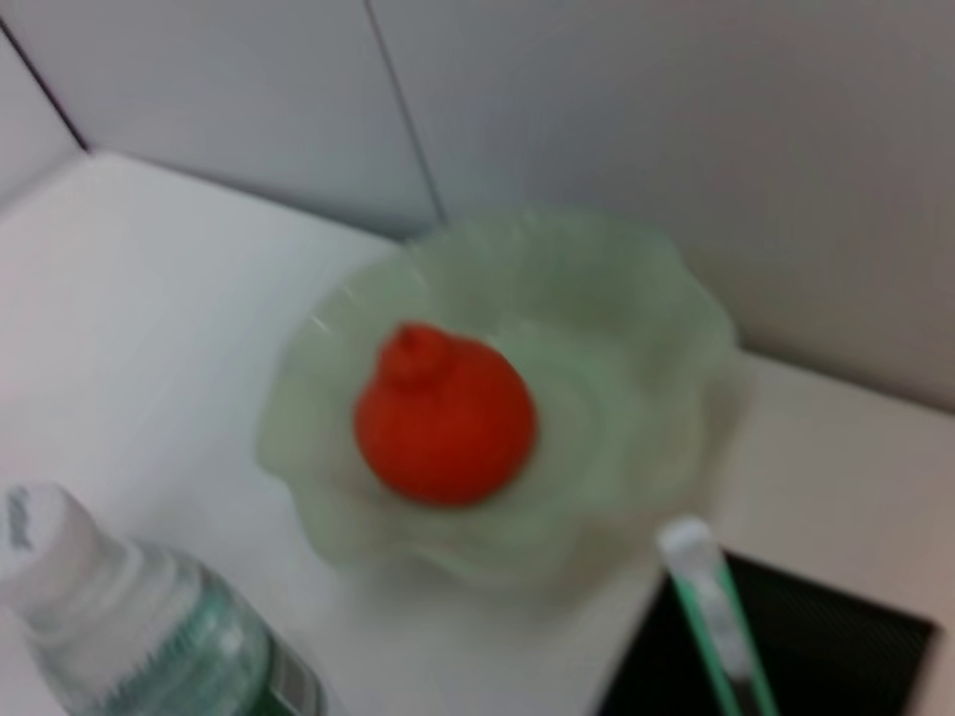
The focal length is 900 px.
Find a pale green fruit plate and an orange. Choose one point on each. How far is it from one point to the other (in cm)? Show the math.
Pale green fruit plate: pixel (627, 345), depth ≈ 44.8 cm
Orange: pixel (445, 415), depth ≈ 38.9 cm
Offset in the image plane ≈ 9.3 cm
Depth offset = 44.8 − 38.9 = 5.9 cm
Straight-line distance = √(offset in the image plane² + depth offset²) = √(9.3² + 5.9²) = 11.0 cm
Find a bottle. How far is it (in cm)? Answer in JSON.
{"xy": [106, 625], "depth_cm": 25.8}
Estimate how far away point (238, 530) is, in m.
0.444
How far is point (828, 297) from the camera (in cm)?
41.0
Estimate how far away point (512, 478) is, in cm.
41.0
